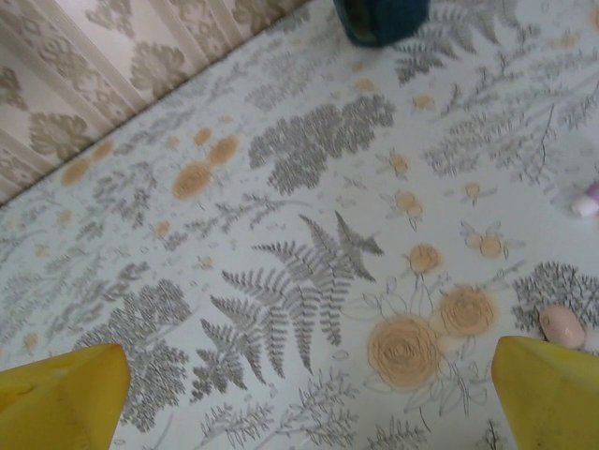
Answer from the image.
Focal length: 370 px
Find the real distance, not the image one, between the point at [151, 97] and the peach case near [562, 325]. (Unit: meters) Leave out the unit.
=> 0.460
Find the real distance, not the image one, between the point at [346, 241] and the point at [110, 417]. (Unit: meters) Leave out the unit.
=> 0.186
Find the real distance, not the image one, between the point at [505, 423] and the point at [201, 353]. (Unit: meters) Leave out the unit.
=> 0.183
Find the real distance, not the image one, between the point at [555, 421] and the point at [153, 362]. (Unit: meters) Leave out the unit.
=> 0.250
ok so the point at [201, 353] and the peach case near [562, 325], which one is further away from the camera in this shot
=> point at [201, 353]
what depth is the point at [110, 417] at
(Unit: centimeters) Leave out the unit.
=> 8.6
